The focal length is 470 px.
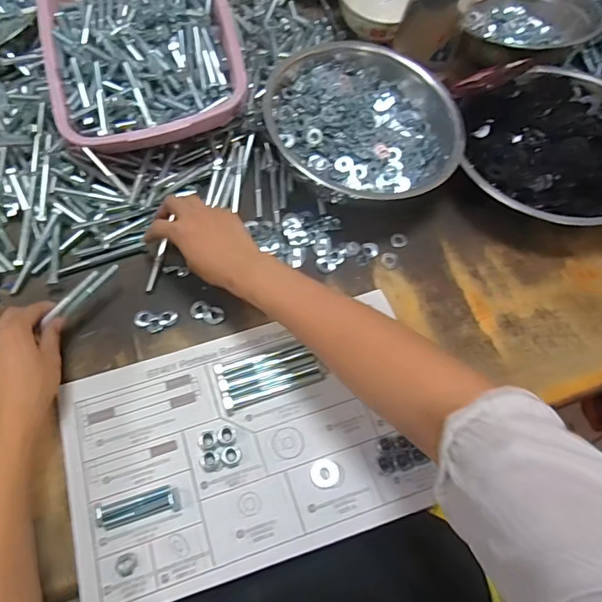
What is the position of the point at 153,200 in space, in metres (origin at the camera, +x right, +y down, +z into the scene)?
(-0.185, -0.126, 0.566)

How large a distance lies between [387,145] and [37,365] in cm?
49.9

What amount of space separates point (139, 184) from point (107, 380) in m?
0.245

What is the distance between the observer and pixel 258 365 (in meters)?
0.525

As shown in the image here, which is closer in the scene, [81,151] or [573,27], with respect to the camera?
[81,151]

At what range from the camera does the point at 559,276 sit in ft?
1.982

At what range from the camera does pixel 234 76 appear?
0.566 meters

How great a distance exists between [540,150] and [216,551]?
631 millimetres

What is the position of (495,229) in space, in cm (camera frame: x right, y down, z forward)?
(24.6, -9.3, 62.7)

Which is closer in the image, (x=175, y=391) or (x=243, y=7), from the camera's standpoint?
(x=175, y=391)

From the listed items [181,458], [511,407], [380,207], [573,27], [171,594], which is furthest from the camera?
[573,27]

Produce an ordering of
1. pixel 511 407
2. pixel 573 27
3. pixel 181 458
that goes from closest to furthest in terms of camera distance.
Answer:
pixel 511 407, pixel 181 458, pixel 573 27

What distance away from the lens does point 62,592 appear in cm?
42.8

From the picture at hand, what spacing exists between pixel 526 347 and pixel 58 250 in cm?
56.7

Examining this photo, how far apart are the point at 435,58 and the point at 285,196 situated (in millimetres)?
304

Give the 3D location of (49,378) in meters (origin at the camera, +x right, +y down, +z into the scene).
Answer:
(-0.239, 0.073, 0.429)

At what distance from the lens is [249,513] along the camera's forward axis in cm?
45.8

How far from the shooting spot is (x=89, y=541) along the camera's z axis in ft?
1.413

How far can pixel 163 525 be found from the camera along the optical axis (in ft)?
1.463

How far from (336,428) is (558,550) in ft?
0.839

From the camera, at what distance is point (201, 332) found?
1.764 ft

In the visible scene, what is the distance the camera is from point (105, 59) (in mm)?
542

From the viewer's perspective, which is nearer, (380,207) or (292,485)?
(292,485)
